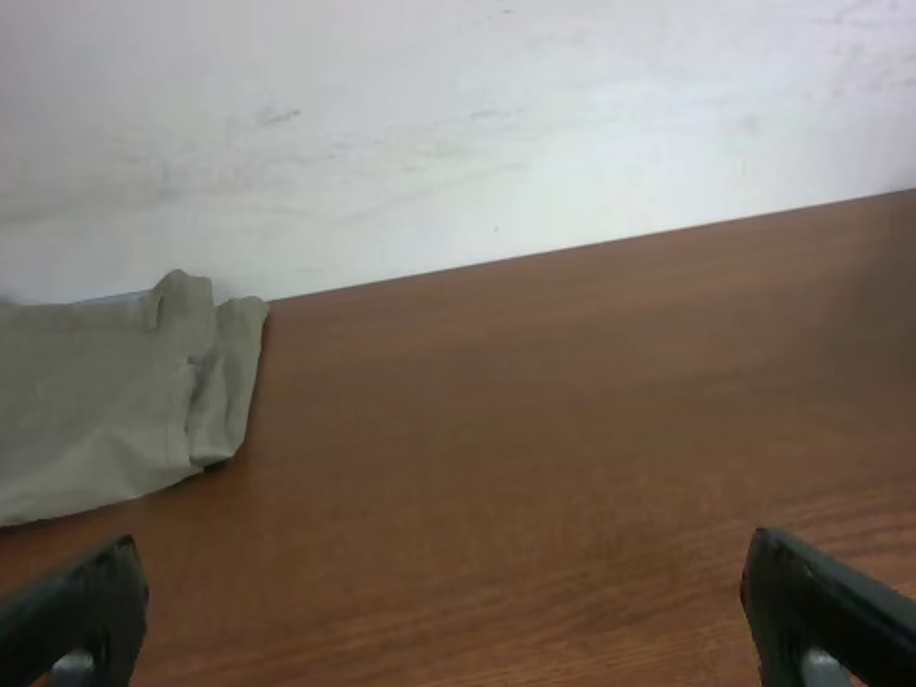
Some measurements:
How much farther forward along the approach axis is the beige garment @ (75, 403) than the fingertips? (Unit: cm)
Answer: approximately 29.6 centimetres
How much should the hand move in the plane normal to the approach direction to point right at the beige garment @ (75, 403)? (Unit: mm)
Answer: left: 261 millimetres; down: 154 millimetres
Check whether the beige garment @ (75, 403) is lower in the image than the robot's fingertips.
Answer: no
